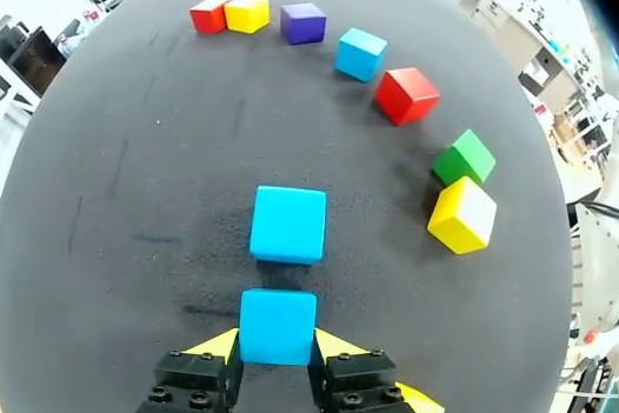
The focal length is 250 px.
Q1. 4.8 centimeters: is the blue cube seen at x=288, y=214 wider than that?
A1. No.

